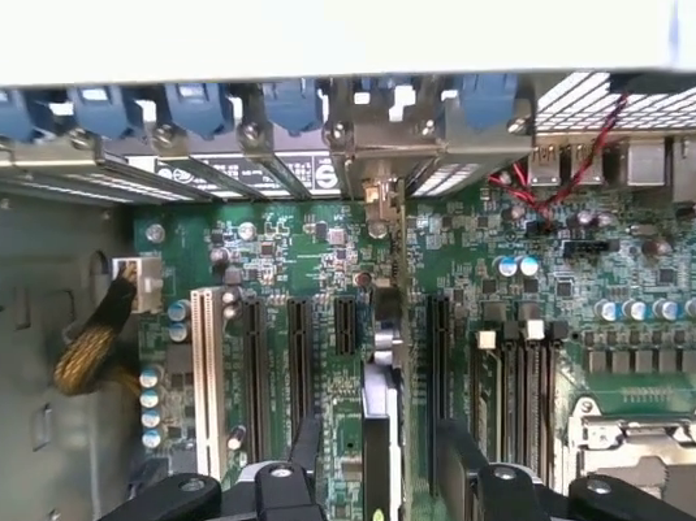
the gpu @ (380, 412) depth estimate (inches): 6.5
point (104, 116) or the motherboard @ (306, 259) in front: point (104, 116)
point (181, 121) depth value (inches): 4.4
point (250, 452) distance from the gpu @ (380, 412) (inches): 3.4
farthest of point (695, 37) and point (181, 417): point (181, 417)
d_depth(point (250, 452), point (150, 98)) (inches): 4.3
